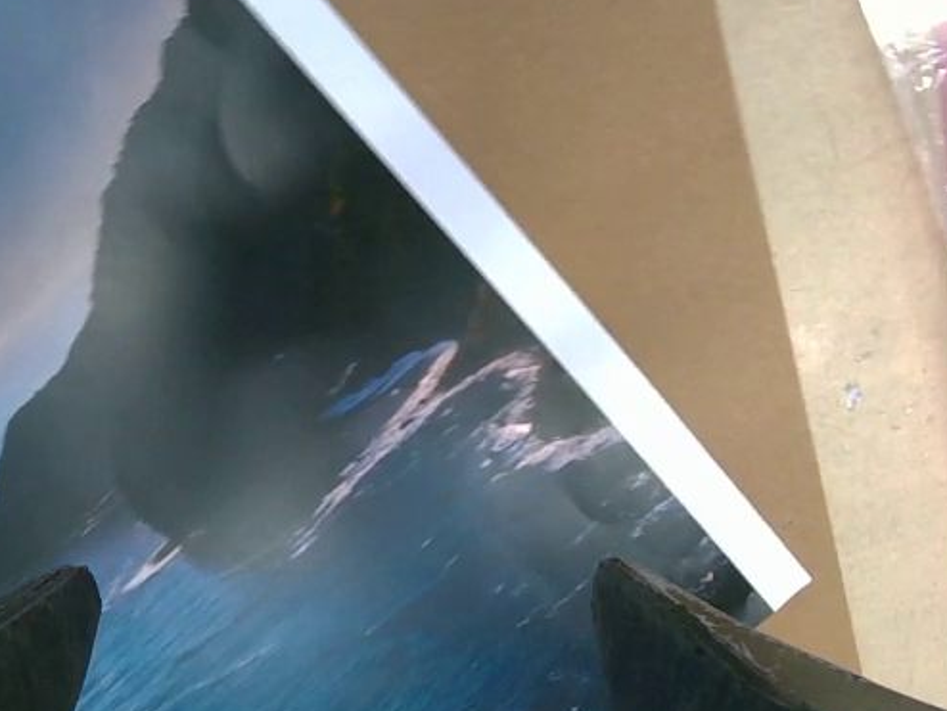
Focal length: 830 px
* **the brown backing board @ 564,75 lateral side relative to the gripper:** right
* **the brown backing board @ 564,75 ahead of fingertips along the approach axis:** 15 centimetres
